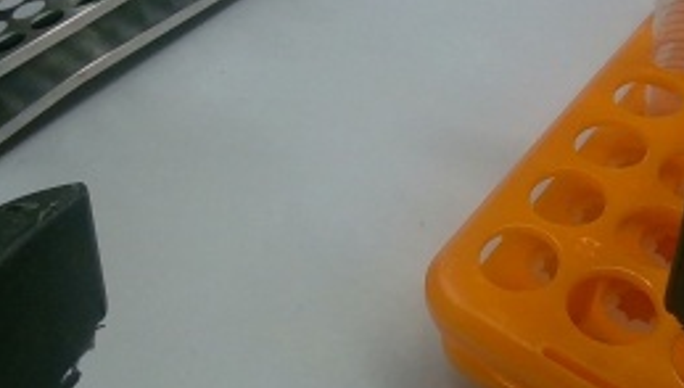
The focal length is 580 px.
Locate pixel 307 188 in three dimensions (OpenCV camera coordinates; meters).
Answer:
(-0.014, -0.002, 0.235)

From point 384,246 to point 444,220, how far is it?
0.079ft

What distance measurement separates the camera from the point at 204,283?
0.212 meters

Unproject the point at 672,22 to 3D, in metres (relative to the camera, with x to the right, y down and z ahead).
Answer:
(0.092, -0.048, 0.159)

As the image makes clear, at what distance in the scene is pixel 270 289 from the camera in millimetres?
204

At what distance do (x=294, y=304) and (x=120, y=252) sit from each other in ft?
0.274

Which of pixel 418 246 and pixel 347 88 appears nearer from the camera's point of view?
pixel 418 246

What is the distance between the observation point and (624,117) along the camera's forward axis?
0.156 metres

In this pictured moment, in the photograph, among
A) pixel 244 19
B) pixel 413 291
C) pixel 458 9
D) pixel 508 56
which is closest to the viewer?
pixel 413 291

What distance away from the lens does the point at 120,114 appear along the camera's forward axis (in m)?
0.302

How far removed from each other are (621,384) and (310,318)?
105 mm

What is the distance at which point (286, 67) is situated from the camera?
29.9 cm

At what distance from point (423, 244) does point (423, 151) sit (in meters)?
0.048

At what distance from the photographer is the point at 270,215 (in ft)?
0.752

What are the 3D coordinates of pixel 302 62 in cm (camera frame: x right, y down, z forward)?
(-2.1, -6.8, 29.9)

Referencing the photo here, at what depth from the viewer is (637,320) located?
12.2cm

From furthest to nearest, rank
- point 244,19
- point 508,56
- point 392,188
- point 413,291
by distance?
point 244,19, point 508,56, point 392,188, point 413,291

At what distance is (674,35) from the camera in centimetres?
16.1

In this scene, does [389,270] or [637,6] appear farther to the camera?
[637,6]

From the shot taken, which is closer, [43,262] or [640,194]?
[43,262]

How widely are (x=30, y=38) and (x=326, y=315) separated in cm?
21.4

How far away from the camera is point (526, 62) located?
260 millimetres

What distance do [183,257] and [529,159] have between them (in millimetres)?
136
